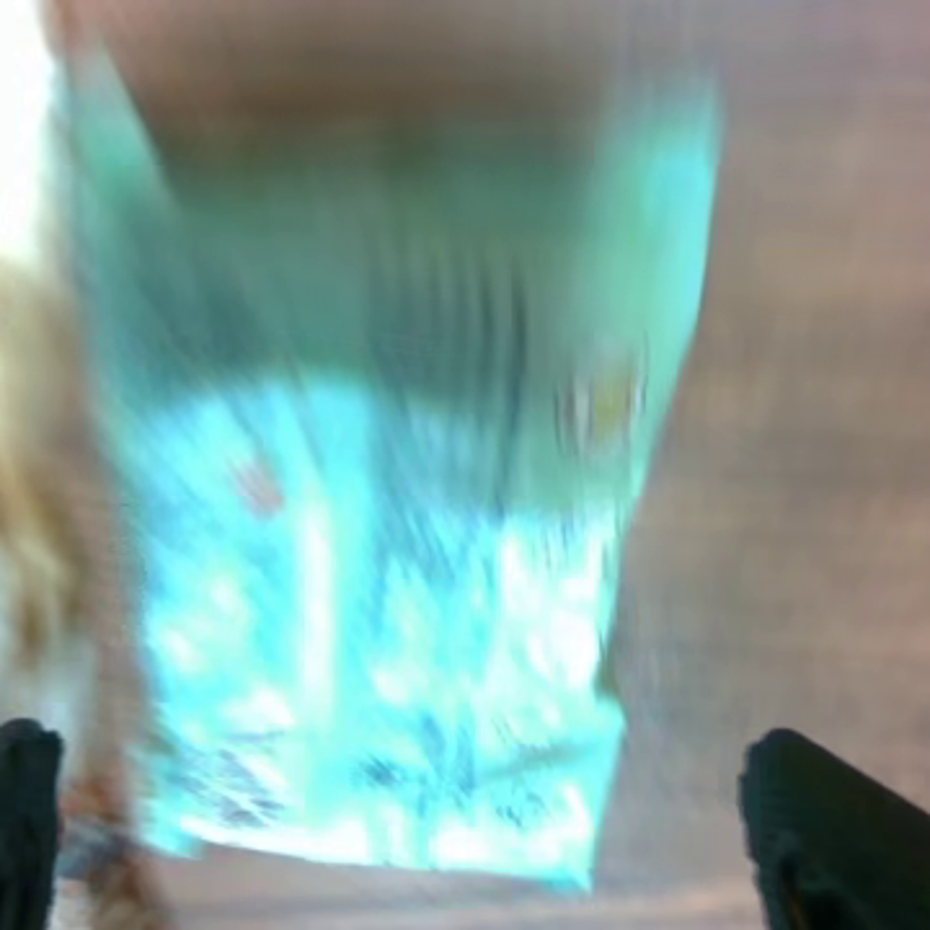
### How far away from the fingertips is the pale green packet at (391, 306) (m)?
0.064

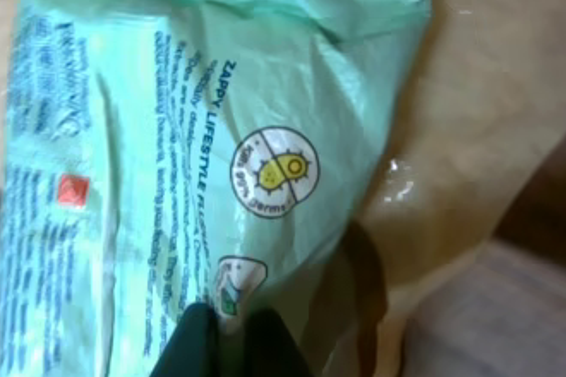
### How far away from the fingertips is the pale green packet at (206, 84) (m)?
0.043

